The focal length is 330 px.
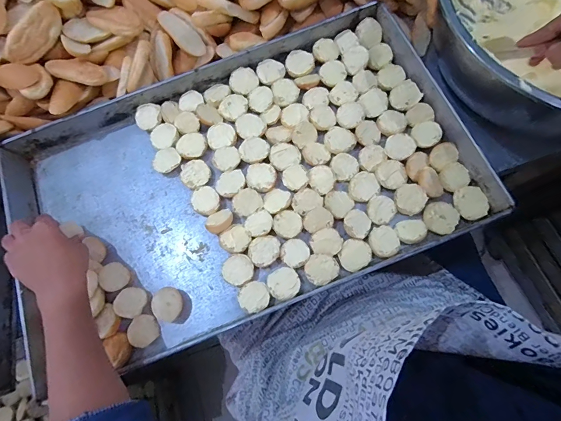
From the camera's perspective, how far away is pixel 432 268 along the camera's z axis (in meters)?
0.516

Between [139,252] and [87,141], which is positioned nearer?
[139,252]

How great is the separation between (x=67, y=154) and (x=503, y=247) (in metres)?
1.075

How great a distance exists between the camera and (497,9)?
1.752 ft

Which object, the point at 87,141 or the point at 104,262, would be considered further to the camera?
the point at 87,141

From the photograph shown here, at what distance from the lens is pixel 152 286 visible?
1.519ft

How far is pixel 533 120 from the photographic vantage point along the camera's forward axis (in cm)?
44.0

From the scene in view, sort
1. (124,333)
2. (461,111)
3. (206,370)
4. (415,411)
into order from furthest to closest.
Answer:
(206,370)
(461,111)
(124,333)
(415,411)

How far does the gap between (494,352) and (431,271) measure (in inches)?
12.52

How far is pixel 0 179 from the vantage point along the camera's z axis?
1.513 ft

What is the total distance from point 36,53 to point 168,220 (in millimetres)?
299

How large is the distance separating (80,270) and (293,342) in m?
0.293

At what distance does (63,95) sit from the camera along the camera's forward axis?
471 millimetres

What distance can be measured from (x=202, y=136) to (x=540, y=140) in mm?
470

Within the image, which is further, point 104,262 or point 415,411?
point 104,262

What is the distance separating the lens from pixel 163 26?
48.9cm

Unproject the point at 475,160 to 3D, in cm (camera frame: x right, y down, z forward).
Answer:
(25.6, -6.7, 44.1)

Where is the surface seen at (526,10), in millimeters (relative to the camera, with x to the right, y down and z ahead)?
(382, -312, 512)

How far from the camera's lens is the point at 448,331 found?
0.229m

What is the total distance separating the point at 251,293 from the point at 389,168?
10.10 inches

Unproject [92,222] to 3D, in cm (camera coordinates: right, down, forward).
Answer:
(-27.8, 1.7, 48.9)

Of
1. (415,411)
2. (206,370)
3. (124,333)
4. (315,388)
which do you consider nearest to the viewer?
(415,411)

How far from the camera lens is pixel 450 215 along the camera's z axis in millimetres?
449
